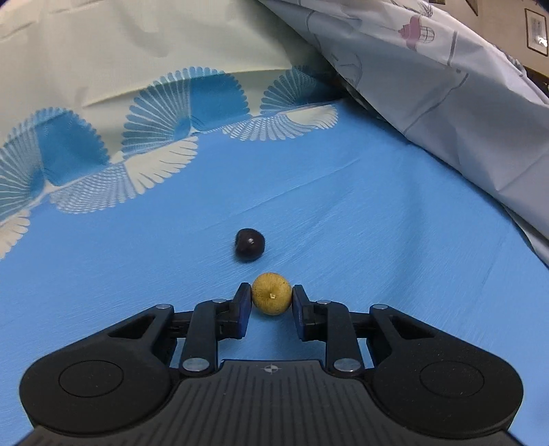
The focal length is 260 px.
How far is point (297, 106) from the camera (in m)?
0.519
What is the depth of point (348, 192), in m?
0.256
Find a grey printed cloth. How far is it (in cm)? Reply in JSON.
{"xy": [446, 103], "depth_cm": 27.1}
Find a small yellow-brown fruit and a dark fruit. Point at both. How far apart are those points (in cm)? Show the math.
Small yellow-brown fruit: pixel (271, 292), depth ≈ 13.2 cm
Dark fruit: pixel (249, 245), depth ≈ 18.8 cm
Gap in the image plane ≈ 2.7 cm
Depth gap = 18.8 − 13.2 = 5.6 cm
Distance = √(gap in the image plane² + depth gap²) = √(2.7² + 5.6²) = 6.2 cm
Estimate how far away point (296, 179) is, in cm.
28.1
